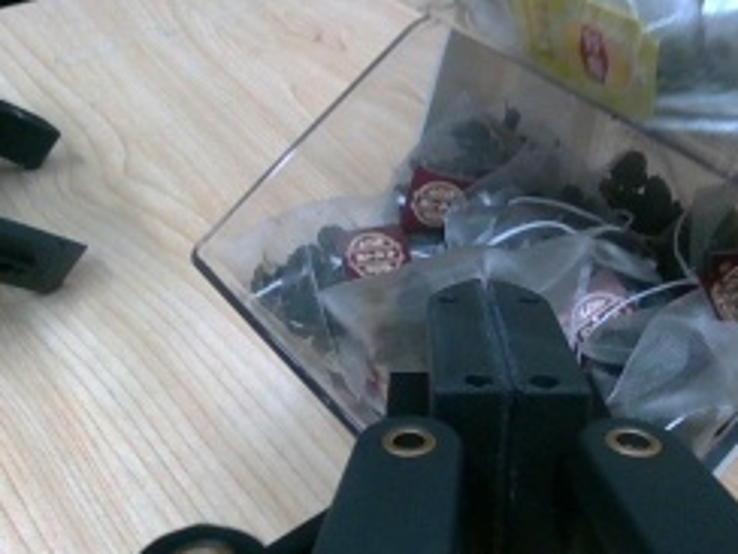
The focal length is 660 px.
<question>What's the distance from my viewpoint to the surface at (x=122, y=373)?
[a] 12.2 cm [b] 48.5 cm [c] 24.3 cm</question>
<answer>[c]</answer>
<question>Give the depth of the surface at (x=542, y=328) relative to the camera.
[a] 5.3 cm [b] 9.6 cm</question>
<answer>[b]</answer>
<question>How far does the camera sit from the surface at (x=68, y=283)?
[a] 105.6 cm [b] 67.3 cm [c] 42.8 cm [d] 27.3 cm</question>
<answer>[d]</answer>
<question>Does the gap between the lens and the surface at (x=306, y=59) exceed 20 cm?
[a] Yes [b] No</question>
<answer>[a]</answer>
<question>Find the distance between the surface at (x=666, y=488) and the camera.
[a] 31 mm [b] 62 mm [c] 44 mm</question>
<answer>[b]</answer>
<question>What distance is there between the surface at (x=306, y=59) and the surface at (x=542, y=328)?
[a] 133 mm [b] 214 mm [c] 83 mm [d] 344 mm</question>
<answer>[d]</answer>
